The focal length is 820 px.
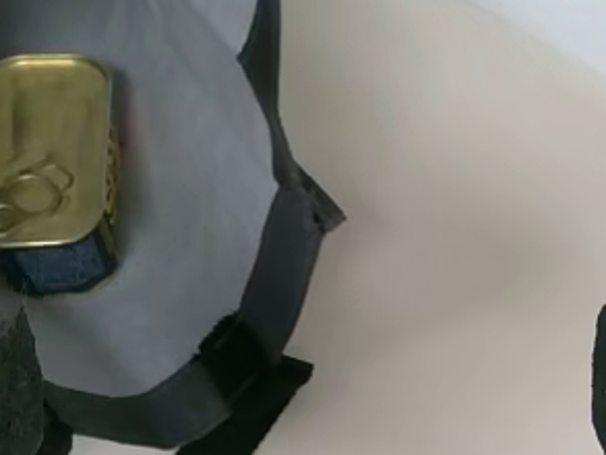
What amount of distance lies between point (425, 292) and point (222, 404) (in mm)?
109

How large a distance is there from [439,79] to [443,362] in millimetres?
169

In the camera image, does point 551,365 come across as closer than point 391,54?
Yes

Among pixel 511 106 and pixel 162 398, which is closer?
pixel 162 398

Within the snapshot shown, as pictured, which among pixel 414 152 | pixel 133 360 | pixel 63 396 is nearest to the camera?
pixel 63 396

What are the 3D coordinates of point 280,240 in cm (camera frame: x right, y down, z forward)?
(-0.8, 0.5, 30.2)

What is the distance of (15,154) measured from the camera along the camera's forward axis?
0.351 metres

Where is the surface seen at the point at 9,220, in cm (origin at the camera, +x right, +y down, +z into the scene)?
(-11.6, -0.2, 33.3)

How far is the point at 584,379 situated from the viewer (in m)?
0.355

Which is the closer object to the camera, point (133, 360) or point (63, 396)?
point (63, 396)

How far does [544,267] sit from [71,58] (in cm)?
24.0

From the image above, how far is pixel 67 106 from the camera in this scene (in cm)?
36.6

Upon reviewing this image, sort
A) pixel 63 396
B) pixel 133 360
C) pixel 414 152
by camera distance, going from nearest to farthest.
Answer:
pixel 63 396
pixel 133 360
pixel 414 152

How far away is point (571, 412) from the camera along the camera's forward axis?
345 millimetres

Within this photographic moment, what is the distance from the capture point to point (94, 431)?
29.1 centimetres

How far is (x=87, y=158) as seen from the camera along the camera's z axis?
0.351 m

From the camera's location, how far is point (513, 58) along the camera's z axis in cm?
46.0

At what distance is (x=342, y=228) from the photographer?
0.392 meters

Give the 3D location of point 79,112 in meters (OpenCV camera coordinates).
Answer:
(-0.096, -0.049, 0.365)

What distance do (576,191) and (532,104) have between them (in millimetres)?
59

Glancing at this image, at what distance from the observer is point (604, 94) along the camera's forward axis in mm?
451

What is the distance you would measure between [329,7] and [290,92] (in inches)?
2.73

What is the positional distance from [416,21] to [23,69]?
0.218 m
